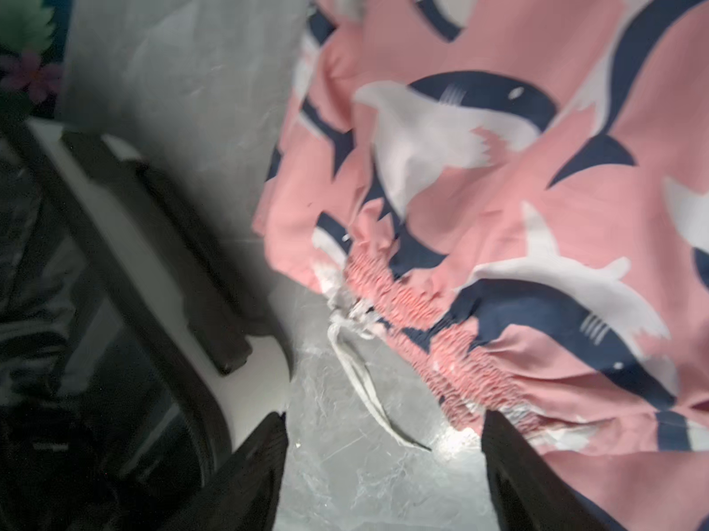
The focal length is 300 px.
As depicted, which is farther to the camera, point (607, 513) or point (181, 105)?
point (181, 105)

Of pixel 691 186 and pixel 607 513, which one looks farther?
pixel 607 513

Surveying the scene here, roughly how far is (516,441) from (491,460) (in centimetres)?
1.4

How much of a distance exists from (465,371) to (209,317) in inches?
6.82

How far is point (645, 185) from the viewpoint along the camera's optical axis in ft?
0.41

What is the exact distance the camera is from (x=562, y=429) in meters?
0.15

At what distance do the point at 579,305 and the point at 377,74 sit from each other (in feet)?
0.53

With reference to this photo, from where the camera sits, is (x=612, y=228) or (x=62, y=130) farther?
(x=62, y=130)

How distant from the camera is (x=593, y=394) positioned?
0.462 feet

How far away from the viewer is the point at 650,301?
136 millimetres

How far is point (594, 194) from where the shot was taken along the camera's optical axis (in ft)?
0.46

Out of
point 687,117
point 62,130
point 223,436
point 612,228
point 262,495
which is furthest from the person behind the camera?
point 62,130

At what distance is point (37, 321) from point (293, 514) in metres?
0.38

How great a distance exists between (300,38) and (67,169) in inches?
7.31

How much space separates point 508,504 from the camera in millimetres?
73

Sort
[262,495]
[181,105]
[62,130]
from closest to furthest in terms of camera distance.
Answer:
[262,495] < [62,130] < [181,105]

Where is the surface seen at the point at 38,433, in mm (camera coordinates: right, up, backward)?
(-378, -189, -403)

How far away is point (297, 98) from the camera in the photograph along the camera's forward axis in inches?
7.58

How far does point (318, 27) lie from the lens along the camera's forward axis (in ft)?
0.56

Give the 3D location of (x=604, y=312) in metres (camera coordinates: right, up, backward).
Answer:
(0.132, -0.023, -0.146)

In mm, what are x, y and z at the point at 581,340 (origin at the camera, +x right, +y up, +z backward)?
(120, -37, -147)

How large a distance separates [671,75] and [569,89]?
37mm

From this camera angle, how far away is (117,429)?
40.3cm
